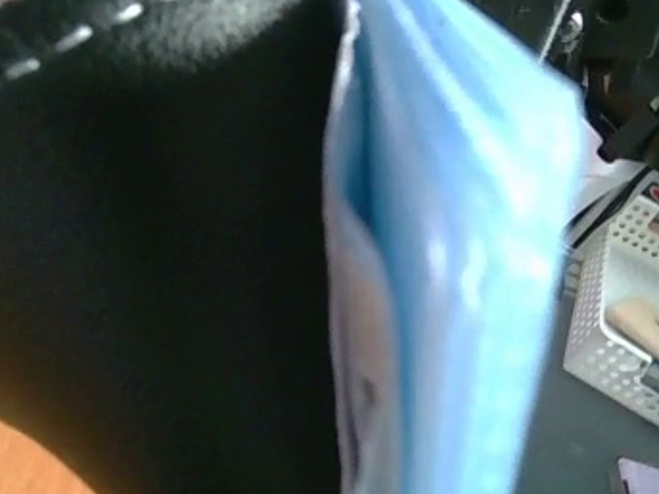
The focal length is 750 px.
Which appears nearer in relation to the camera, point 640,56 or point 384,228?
point 384,228

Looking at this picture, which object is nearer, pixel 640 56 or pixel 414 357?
pixel 414 357

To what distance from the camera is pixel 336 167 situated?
5.9cm

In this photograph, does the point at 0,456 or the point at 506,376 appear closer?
the point at 506,376

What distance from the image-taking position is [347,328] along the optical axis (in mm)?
60

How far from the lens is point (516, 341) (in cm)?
5.3

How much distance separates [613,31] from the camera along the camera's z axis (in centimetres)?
16.0

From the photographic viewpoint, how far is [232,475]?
0.063 metres

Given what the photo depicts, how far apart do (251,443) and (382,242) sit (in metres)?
0.021

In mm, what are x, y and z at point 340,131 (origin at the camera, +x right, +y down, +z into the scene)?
(1, -9, 59)

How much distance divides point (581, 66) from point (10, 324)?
0.479ft

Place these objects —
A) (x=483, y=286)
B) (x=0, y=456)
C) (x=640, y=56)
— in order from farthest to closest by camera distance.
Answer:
(x=0, y=456) → (x=640, y=56) → (x=483, y=286)

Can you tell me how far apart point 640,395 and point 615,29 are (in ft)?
2.389

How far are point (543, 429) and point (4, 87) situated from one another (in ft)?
2.527

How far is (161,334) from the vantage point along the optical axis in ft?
0.192

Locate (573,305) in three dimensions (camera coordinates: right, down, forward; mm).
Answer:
(292, 70, 887)

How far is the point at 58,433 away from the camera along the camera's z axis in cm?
6.3

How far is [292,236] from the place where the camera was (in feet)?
0.197

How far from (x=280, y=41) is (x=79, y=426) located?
3.5 centimetres

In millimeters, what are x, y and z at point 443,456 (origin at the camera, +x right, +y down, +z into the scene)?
(8, 15, 53)

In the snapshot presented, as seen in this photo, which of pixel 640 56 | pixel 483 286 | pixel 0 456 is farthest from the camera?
pixel 0 456

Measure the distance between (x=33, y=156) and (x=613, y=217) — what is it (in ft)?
3.055

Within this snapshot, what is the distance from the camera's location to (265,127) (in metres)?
0.057
